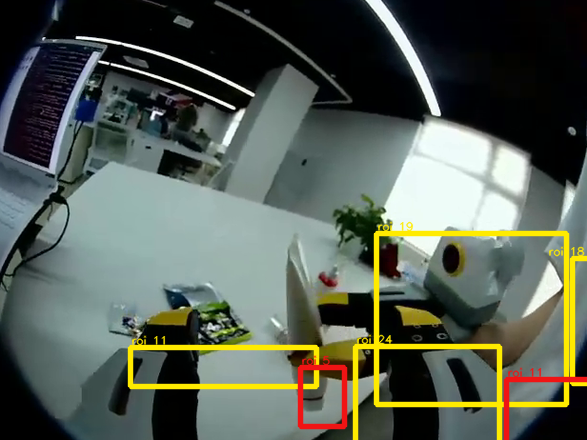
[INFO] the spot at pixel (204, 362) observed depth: 22 cm.
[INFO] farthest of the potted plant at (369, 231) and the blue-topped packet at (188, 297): The potted plant.
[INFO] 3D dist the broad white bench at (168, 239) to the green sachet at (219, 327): 29 cm.
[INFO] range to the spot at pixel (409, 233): 228 cm.
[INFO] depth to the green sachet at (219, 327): 30 cm.
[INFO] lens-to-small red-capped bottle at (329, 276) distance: 39 cm.
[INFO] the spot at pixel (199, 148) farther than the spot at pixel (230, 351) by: 241 cm.
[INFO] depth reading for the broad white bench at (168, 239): 46 cm.
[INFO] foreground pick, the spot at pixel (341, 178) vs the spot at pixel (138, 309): The spot at pixel (138, 309).
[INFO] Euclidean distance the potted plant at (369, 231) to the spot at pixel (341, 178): 219 cm.
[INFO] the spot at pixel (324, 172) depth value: 335 cm.
